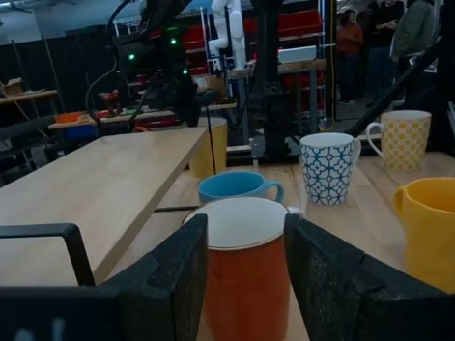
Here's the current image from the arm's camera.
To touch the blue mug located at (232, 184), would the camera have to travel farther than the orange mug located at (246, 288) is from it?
Yes.
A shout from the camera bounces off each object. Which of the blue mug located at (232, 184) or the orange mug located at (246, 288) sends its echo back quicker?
The orange mug.
